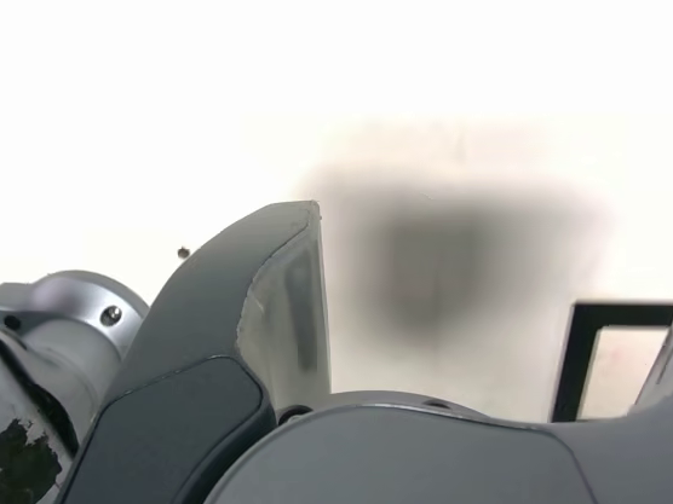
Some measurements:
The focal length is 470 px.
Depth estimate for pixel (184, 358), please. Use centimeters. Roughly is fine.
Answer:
Depth: 7 centimeters.
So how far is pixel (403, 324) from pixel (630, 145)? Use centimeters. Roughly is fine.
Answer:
Roughly 16 centimeters.
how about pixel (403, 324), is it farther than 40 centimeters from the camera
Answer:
Nope.
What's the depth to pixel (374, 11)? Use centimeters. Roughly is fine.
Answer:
Somewhere near 23 centimeters.
